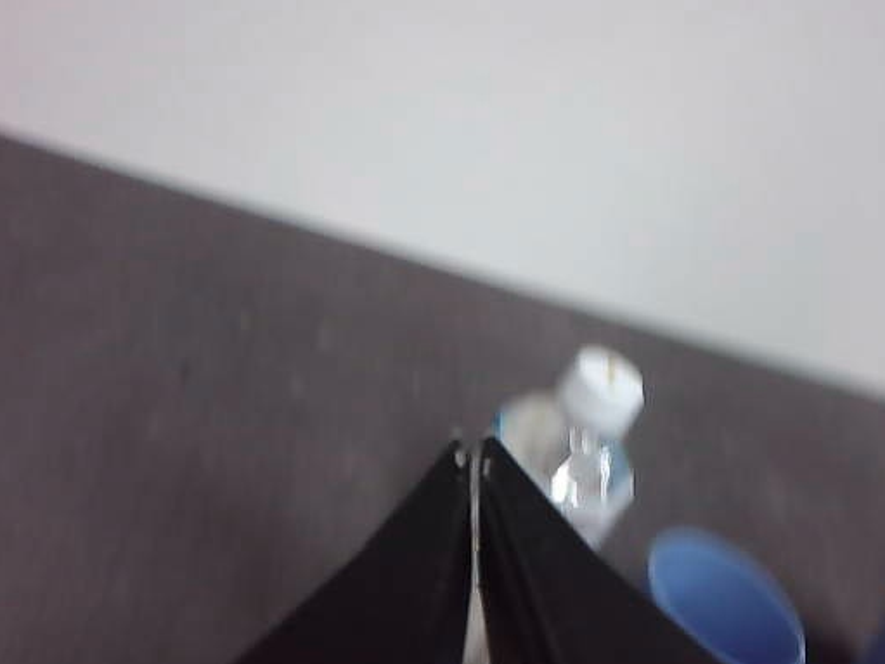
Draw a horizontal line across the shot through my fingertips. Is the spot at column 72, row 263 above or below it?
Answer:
Above.
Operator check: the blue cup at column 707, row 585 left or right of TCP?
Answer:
Right!
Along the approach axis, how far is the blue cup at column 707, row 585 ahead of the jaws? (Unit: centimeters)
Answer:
Approximately 22.7 centimeters.
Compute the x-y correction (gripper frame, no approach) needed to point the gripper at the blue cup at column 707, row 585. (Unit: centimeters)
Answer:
Right by 12.1 centimeters, then down by 22.7 centimeters.
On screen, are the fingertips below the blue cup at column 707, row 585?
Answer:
No.
